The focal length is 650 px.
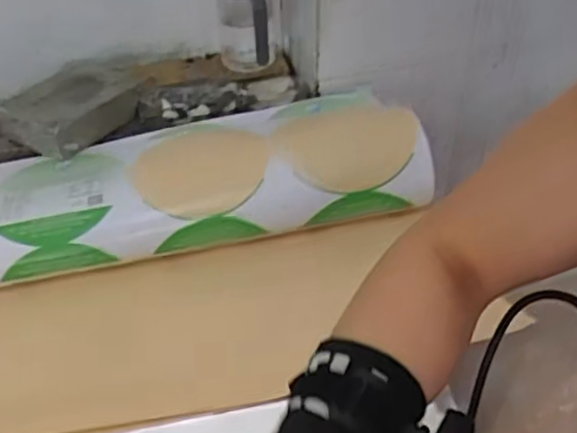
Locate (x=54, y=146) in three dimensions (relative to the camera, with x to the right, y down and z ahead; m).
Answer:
(-0.279, -0.083, 0.751)

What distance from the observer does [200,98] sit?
32.80 inches

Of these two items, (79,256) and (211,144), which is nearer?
(79,256)

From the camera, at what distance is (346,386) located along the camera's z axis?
352mm

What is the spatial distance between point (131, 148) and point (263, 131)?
0.161 metres

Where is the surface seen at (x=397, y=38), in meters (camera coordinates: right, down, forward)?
(0.142, -0.236, 0.890)

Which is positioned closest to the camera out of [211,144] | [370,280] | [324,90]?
[370,280]

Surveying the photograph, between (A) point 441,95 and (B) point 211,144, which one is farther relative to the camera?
(A) point 441,95

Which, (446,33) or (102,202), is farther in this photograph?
(446,33)

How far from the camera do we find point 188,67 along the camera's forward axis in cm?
97.7

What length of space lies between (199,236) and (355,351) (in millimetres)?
342

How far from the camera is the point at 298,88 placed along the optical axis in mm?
881

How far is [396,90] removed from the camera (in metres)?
0.884

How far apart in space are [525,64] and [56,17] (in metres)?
0.650

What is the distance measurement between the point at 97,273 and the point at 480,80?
0.567 m

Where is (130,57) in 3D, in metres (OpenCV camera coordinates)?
(-0.240, -0.240, 0.973)

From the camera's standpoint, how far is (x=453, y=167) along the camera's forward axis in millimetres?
974

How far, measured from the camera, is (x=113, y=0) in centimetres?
90.9

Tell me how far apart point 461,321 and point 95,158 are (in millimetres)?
487

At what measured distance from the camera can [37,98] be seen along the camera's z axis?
0.790m

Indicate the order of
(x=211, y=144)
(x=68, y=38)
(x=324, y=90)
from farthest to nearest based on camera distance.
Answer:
(x=68, y=38) → (x=324, y=90) → (x=211, y=144)

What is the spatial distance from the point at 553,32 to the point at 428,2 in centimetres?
16.5

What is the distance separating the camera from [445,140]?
3.087 feet
